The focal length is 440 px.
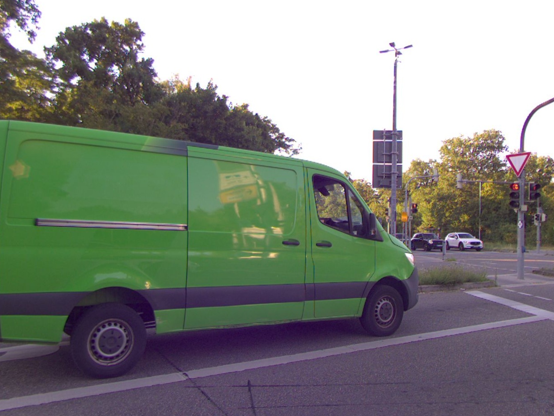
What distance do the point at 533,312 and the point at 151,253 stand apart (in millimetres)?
6797

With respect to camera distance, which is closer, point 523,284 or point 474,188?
point 523,284

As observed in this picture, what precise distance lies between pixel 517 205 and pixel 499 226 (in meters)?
7.51

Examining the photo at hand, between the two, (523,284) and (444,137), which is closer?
(523,284)

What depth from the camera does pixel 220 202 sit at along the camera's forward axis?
4.93 m

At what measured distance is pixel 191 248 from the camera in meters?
4.68

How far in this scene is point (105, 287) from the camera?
449 cm

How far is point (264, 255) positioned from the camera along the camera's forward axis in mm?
5135

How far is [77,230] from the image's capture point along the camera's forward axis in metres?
4.12

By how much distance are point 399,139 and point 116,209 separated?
3053 cm

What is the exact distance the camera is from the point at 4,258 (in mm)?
3804

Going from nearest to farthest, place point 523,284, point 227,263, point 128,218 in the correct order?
point 128,218 < point 227,263 < point 523,284

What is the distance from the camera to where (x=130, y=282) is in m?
4.31

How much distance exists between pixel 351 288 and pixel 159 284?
253 centimetres

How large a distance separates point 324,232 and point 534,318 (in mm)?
4240

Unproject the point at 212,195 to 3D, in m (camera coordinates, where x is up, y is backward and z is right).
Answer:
(0.12, -4.86, -0.71)

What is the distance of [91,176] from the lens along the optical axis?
13.9 feet

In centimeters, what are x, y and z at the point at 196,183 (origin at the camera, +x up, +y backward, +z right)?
(25, -480, -88)

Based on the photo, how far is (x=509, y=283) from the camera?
12.0m

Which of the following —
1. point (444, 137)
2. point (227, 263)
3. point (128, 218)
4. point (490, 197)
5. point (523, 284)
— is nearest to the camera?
point (128, 218)

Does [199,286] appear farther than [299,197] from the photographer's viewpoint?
No

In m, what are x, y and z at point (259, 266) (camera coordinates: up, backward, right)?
(-0.64, -5.08, -0.21)

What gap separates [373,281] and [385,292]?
351 mm
